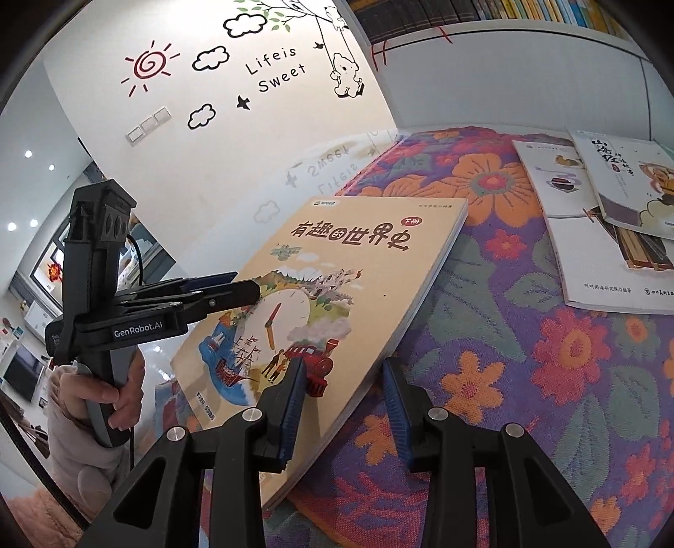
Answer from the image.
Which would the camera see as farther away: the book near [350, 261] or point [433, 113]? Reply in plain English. In this photo, of the book near [350, 261] and point [433, 113], the more distant one is point [433, 113].
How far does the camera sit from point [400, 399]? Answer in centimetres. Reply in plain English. The camera is separated from point [400, 399] by 8 cm.
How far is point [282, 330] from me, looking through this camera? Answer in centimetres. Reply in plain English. The depth of point [282, 330] is 16 cm.
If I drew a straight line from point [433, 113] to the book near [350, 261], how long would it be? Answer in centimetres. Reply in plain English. Straight-line distance, point [433, 113] to the book near [350, 261]: 40 cm.
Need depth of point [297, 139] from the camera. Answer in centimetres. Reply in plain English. From the lens, point [297, 139] is about 140 cm away.
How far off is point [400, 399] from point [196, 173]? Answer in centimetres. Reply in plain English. The Euclidean distance from point [196, 173] to point [400, 399] measures 145 cm.
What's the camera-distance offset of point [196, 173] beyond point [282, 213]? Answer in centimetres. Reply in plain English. The camera's distance to point [196, 173] is greater than its distance to point [282, 213] by 74 cm.
